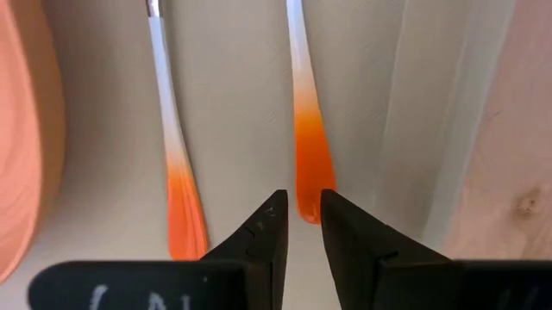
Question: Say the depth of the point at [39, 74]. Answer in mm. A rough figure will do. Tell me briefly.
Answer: 91 millimeters, roughly.

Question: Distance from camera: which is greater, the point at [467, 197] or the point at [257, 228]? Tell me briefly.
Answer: The point at [467, 197] is the farther one.

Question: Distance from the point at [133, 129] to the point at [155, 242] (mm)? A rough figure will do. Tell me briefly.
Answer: They're about 58 millimeters apart.

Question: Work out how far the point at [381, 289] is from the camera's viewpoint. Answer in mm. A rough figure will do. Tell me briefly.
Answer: Looks like 57 millimeters.

